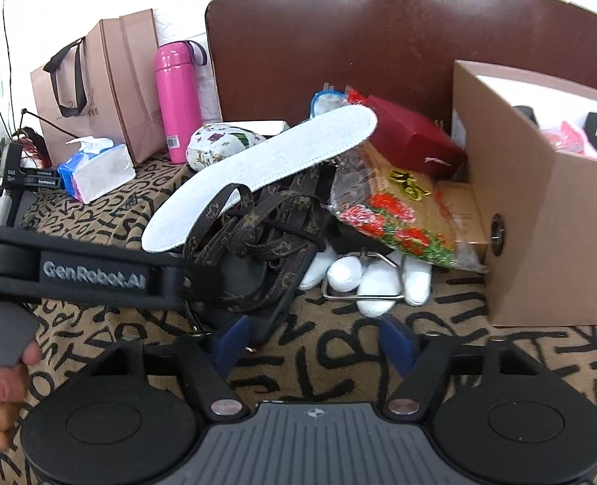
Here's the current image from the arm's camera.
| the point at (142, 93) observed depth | 40.7 centimeters |
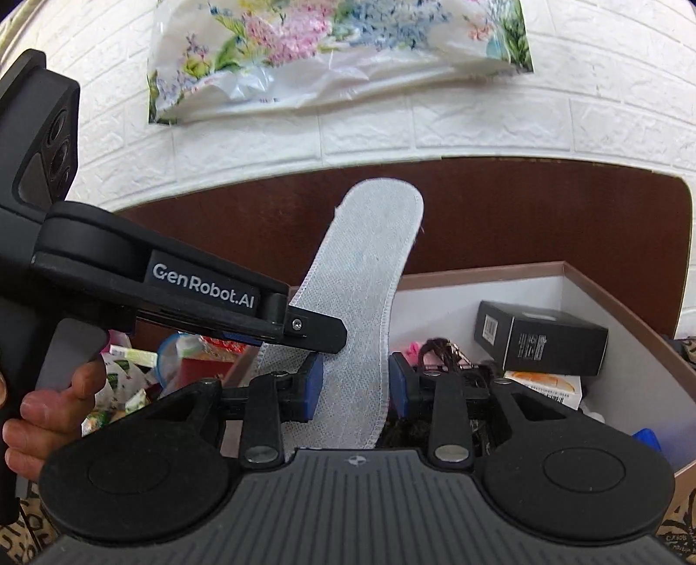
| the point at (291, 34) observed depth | 26.8 centimeters |
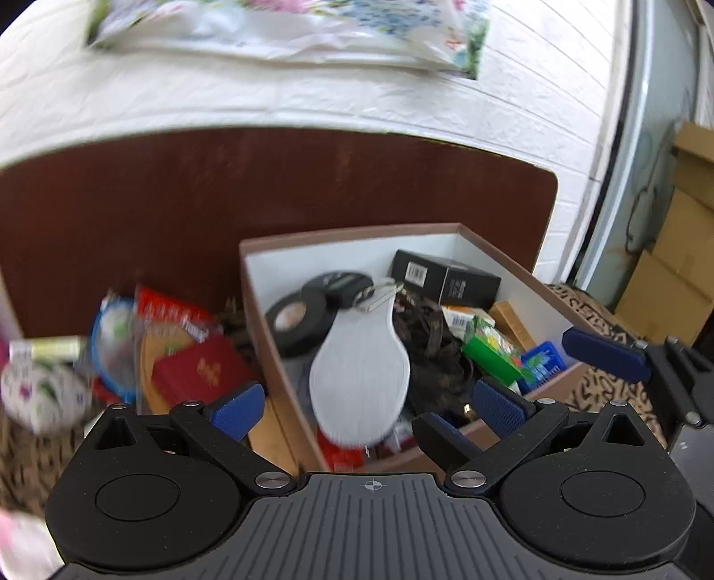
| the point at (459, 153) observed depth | 40.4 centimeters |
